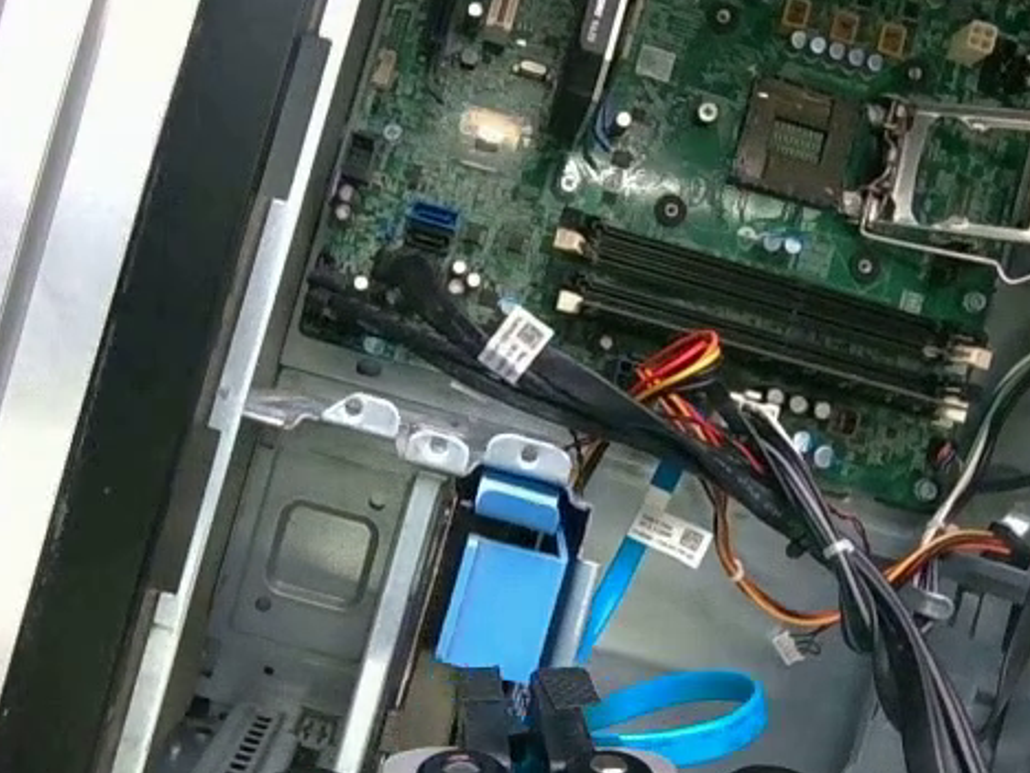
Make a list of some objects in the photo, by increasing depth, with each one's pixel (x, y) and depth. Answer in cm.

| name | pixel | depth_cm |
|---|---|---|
| blue plastic drive caddy | [500, 613] | 17.4 |
| blue flat cable | [714, 741] | 19.1 |
| black cable bundle | [555, 386] | 24.4 |
| black RAM slot | [634, 311] | 30.6 |
| black RAM slot | [619, 254] | 30.8 |

